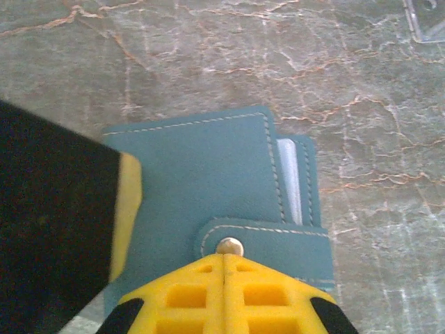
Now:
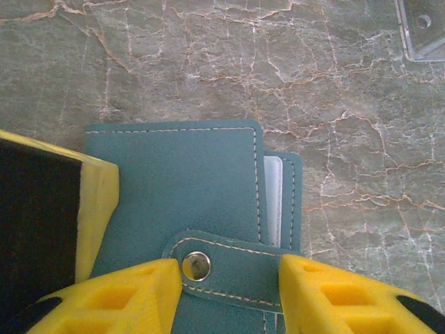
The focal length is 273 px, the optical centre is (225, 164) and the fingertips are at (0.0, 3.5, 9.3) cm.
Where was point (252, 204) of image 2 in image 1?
[271, 186]
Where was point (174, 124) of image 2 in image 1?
[188, 117]
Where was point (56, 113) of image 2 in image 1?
[81, 113]
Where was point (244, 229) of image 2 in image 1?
[267, 210]
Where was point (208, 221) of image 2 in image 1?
[231, 206]
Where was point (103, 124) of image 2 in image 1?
[123, 123]
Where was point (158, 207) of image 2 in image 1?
[182, 197]
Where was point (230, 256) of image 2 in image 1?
[260, 237]
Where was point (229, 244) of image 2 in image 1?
[257, 226]
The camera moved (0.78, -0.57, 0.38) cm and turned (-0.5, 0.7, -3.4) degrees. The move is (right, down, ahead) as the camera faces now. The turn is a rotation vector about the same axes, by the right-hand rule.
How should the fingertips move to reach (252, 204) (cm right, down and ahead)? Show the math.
Match in image 1: (271, 186)
Lens distortion: small
With the camera's turn undone = (271, 186) rotated by (0.5, -0.7, 3.4) degrees = (266, 186)
Parallax in y = 186 - 204 = -18 px
Pixels from centre = 186 - 164 = 22 px
Depth = (focal length × move down - pixels from centre × move ahead) / parallax = (273 × (-0.57) - 22 × 0.38) / (-18) = (-155.61 - 8.36) / (-18) = -163.97 / (-18) = 9.1 cm
Right of the camera = (x - centre x) × depth / focal length = (252 - 225) × 9.1 / 273 = 0.9 cm
Down from the camera = (y - centre y) × depth / focal length = (204 - 164) × 9.1 / 273 = 1.3 cm
Offset = (right, down, depth) - fingertips = (0.9, 1.3, 9.1) - (0.0, 3.5, 9.3) = (0.9, -2.2, -0.2) cm
Would the fingertips close on that exact spot? no
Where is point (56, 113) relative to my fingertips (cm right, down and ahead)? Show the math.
Match in image 1: (81, 113)
Lens distortion: small
With the camera's turn undone = (81, 113) rotated by (0.5, -0.7, 3.4) degrees = (80, 102)
Parallax in x = 80 - 56 = 24 px
Pixels from centre = 80 - 225 = -145 px
Depth = (focal length × move right - pixels from centre × move ahead) / parallax = (273 × 0.78 - (-145) × 0.38) / 24 = (212.94 - (-55.1)) / 24 = 268.04 / 24 = 11.2 cm
Right of the camera = (x - centre x) × depth / focal length = (56 - 225) × 11.2 / 273 = -6.9 cm
Down from the camera = (y - centre y) × depth / focal length = (113 - 164) × 11.2 / 273 = -2.1 cm
Offset = (right, down, depth) - fingertips = (-6.9, -2.1, 11.2) - (0.0, 3.5, 9.3) = (-6.9, -5.6, 1.9) cm
Would the fingertips close on that exact spot? no
